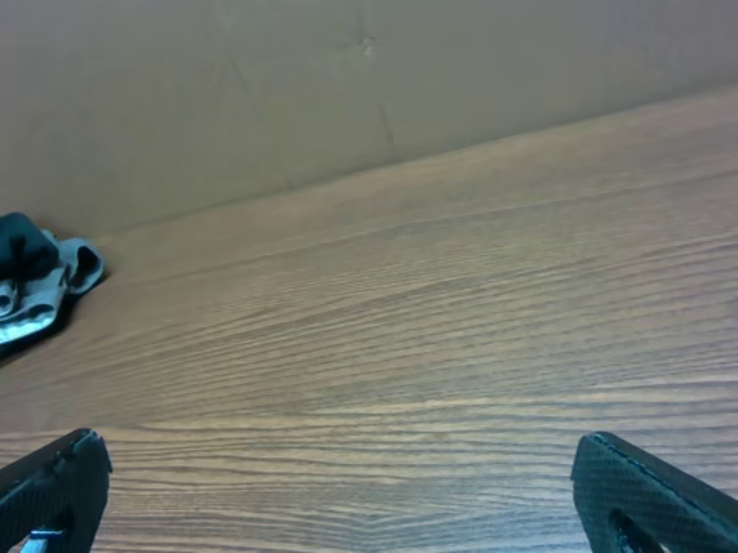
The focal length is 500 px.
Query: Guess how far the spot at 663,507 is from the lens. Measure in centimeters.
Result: It's about 7.3 centimeters away.
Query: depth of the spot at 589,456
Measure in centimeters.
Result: It's 9.3 centimeters away.
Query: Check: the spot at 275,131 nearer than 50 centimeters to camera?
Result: Nope
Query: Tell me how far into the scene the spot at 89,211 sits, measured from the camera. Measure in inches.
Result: That's 28.0 inches.
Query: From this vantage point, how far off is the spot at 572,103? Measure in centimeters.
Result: 56.9 centimeters.
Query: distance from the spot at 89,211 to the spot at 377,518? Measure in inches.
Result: It's about 25.7 inches.
